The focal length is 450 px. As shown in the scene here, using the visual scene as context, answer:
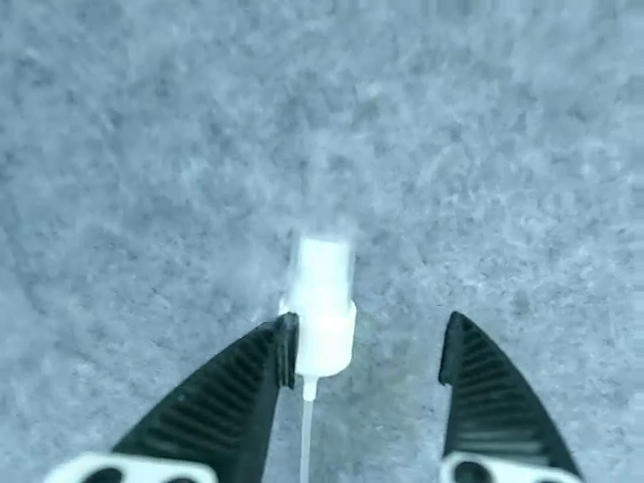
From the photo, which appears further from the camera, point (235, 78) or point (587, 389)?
point (587, 389)

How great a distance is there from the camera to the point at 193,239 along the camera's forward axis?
13.0 centimetres

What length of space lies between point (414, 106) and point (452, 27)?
0.76 inches

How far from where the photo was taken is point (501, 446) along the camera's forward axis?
81mm

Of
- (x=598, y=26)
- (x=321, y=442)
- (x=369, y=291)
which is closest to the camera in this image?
(x=598, y=26)

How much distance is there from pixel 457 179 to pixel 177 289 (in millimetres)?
87

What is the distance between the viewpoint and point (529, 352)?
0.468ft

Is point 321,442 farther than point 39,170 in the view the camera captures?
Yes

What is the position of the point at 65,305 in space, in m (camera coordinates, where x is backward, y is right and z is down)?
(-0.139, -0.082, 0.019)

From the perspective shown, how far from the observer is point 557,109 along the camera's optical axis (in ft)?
0.372

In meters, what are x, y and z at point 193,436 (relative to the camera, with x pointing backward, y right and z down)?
(-0.085, -0.026, 0.036)

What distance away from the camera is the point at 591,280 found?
5.19 inches

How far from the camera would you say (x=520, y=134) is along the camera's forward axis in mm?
116

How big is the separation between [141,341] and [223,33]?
9.5cm

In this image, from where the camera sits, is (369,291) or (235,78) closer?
(235,78)

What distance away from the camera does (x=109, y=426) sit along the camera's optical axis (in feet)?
0.520

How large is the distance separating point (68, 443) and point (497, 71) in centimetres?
18.3

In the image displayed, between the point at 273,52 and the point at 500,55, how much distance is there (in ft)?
0.179

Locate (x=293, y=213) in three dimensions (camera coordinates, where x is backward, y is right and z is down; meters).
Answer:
(-0.126, -0.011, -0.008)

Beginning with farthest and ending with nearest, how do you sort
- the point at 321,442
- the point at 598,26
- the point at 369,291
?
the point at 321,442, the point at 369,291, the point at 598,26

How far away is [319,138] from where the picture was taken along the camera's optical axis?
0.117 metres

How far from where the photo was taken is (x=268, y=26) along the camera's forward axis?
0.352 feet

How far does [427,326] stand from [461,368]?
0.038 meters
